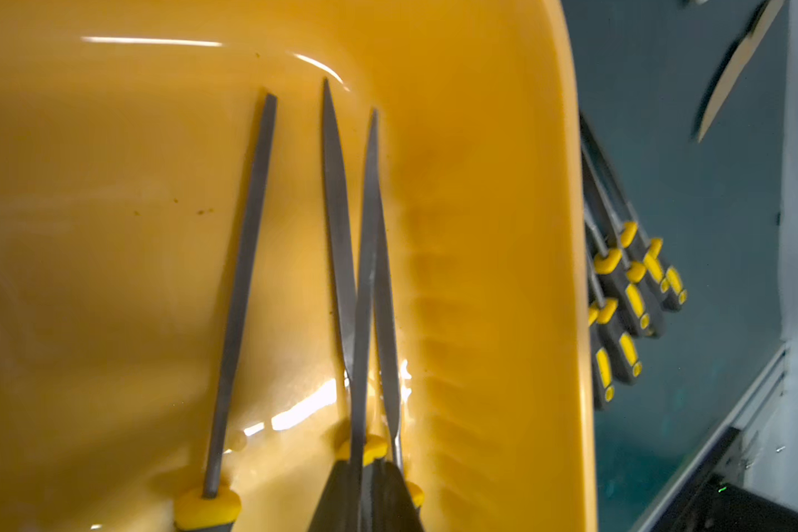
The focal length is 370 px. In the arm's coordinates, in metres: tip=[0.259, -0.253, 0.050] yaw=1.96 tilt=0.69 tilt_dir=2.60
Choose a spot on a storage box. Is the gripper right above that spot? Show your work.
Storage box: at (505, 239)
Going straight down, the gripper lands at: (312, 428)
Gap right in the picture ≈ 0.038 m
Gap up in the picture ≈ 0.058 m
Picture right, in the arm's axes = (cos(yaw), sin(yaw)) = (cos(1.96), sin(1.96)) = (-0.379, 0.925)
Picture up, in the arm's axes = (-sin(yaw), cos(yaw)) = (-0.925, -0.379)
Move = gap right × picture right + gap up × picture up = 0.038 × (-0.379, 0.925) + 0.058 × (-0.925, -0.379) = (-0.068, 0.013) m
New position = tip + move = (0.259, -0.253) + (-0.068, 0.013) = (0.191, -0.240) m
Length of the move = √((-0.068)² + 0.013²) = 0.069 m
Lined up (within 0.02 m)? 0.069 ≥ 0.02, so no
